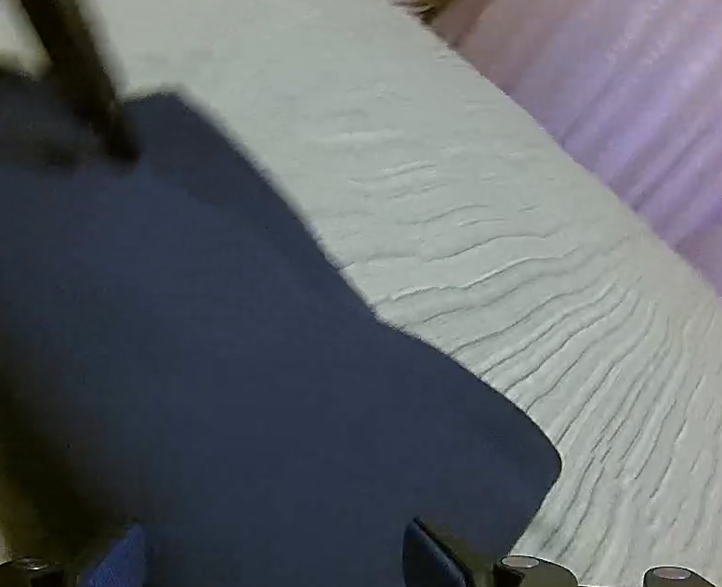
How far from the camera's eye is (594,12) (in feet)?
5.876

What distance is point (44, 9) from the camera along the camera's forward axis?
0.252 m

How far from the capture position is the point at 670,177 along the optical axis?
1.805 m

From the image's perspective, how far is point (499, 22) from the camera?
1.925 m

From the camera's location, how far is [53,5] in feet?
0.819

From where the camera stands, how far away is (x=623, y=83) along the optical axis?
1.808 metres

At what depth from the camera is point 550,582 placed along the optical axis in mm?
89

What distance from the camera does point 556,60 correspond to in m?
1.880
